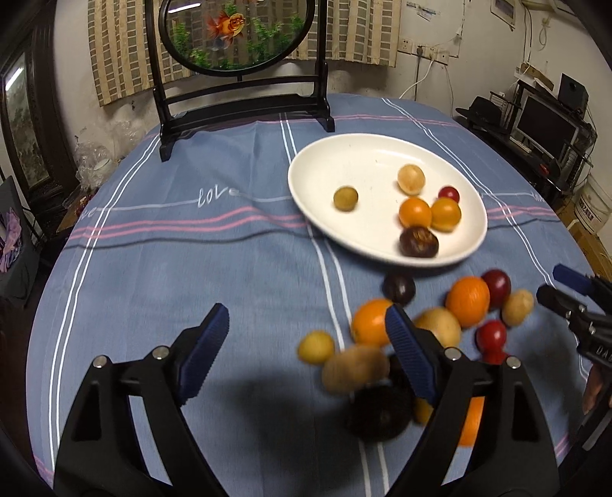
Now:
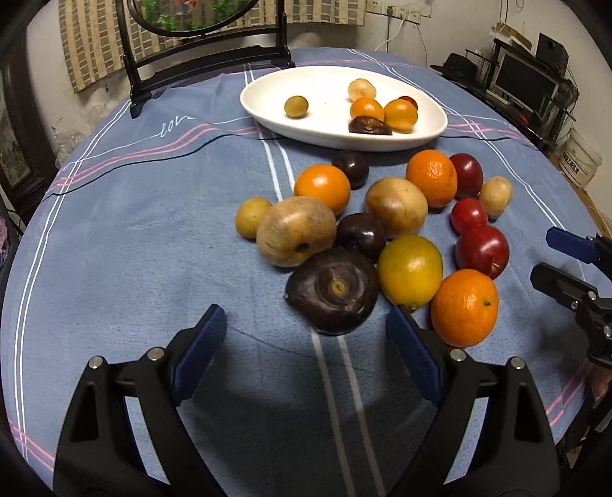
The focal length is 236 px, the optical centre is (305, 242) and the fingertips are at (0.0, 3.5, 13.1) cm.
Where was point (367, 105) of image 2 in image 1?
[416, 208]
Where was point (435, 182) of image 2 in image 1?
[471, 313]
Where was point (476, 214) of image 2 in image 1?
[497, 336]
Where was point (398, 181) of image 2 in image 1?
[441, 316]
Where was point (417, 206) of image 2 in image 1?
[453, 341]
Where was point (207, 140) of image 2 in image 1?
[254, 231]
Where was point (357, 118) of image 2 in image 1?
[408, 230]
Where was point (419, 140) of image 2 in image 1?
[462, 258]
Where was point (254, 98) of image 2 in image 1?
[302, 182]
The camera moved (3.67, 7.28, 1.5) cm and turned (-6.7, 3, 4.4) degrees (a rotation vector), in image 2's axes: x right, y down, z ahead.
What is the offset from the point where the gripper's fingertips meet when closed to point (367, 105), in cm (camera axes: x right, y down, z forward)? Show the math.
In image 1: (416, 208)
Lens distortion: too large to triangulate
Depth by eye ~ 20.8 cm
Right of the camera ~ 6.3 cm
Down from the camera ~ -14.1 cm
Offset = (right, down, depth) - fingertips = (6.3, -14.1, 20.8) - (0.0, 3.5, 13.1) = (6.3, -17.6, 7.7) cm
Is that point where the fingertips would close? no
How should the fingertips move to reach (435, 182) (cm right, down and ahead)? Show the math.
In image 1: (471, 313)
Lens distortion: too large to triangulate
Depth by eye ~ 14.8 cm
Right of the camera ~ 9.3 cm
Down from the camera ~ -4.3 cm
Offset = (right, down, depth) - fingertips = (9.3, -4.3, 14.8) - (0.0, 3.5, 13.1) = (9.3, -7.8, 1.7) cm
Is that point where the fingertips would close? no
